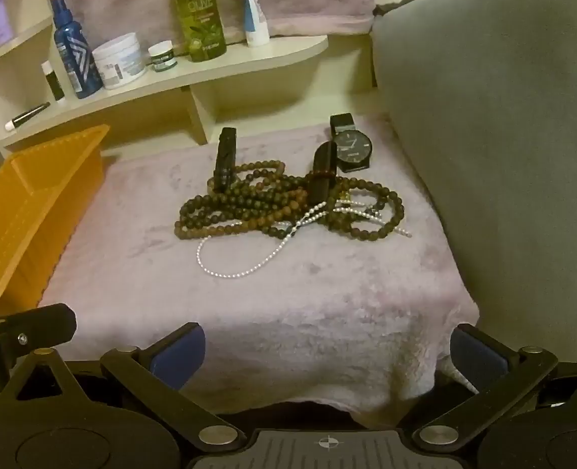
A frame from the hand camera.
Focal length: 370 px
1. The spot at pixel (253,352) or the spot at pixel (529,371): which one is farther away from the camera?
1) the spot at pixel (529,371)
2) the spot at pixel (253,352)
2
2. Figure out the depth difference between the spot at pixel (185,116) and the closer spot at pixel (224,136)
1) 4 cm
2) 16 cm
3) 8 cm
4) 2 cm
2
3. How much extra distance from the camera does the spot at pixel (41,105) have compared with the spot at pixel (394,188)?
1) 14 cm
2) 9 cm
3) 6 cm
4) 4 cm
1
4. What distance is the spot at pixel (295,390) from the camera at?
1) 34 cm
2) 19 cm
1
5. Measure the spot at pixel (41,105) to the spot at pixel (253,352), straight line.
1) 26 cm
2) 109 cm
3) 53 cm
3
